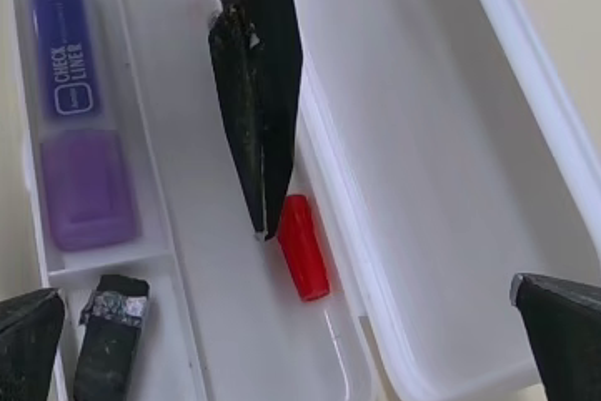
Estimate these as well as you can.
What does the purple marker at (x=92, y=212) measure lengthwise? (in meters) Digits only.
0.04

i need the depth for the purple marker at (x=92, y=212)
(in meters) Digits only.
0.20

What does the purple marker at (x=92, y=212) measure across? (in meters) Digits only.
0.03

